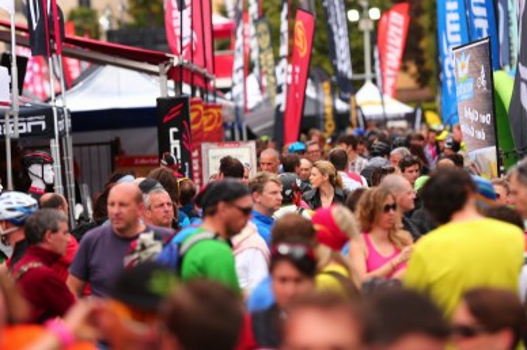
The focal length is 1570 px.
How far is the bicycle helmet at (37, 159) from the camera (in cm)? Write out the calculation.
Opposite edges: (22, 159), (51, 157)
Real size ≈ 30.5 cm
Apparent size = √((51 - 22)² + (159 - 157)²) = 29 px
Distance = focal length · real size / apparent size = 1570 · 30.5 / 29 = 1651.2 cm
